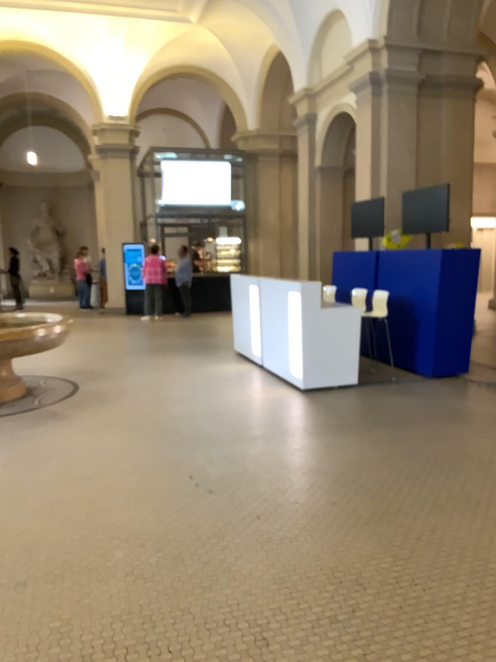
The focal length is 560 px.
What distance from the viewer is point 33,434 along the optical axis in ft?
15.0

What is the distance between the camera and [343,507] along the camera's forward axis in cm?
317

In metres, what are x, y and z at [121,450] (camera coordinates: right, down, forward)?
(-0.96, 0.91, 4.18)

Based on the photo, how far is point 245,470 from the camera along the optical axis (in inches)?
147

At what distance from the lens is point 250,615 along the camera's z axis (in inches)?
88.3

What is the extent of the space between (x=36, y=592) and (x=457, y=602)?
5.89 feet

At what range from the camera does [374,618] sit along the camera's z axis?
7.23 feet

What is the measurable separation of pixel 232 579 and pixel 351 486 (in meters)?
1.19

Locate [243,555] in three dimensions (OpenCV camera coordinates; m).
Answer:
(-0.03, 1.09, 2.68)

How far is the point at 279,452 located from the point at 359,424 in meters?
0.92

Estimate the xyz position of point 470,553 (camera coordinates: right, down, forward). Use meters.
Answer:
(1.05, 1.07, 2.66)

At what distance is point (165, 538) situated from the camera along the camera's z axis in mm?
2877

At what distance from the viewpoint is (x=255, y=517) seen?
3.07m

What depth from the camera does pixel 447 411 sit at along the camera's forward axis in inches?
192

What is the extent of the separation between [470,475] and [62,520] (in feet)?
8.19

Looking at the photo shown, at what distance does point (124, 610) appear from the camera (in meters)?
2.29
